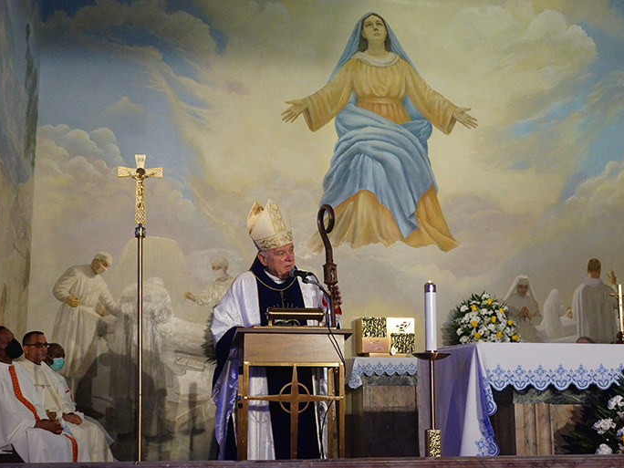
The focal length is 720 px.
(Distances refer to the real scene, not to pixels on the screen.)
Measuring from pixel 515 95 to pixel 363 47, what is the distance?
2149 mm

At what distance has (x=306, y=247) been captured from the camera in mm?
8977

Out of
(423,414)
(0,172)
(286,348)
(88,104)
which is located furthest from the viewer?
(88,104)

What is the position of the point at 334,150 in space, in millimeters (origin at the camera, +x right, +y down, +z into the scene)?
(285, -1062, 9243)

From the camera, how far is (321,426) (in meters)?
5.05

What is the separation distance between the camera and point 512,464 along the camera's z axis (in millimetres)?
2757

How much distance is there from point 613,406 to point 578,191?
5.38m

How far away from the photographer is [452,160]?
9.47 m

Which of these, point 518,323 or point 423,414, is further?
point 518,323

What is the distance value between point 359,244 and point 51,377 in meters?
4.03

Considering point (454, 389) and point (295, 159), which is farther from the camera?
point (295, 159)

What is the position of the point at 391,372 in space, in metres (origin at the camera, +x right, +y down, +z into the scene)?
(0.86, 1.50, 7.84)

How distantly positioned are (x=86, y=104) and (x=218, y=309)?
4475mm

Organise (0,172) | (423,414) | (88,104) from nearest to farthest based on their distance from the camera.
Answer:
(423,414), (0,172), (88,104)

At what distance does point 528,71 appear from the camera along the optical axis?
9847 millimetres

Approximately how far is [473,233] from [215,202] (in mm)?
3330

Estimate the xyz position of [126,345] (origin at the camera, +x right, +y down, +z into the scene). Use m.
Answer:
(-2.11, 1.27, 8.17)

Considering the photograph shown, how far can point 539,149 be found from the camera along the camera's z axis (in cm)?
968

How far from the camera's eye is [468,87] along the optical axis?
31.8 ft

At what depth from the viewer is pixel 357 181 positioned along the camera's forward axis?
9257 millimetres

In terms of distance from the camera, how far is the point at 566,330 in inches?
363

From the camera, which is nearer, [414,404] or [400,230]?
[414,404]

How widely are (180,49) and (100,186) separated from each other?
2.02m
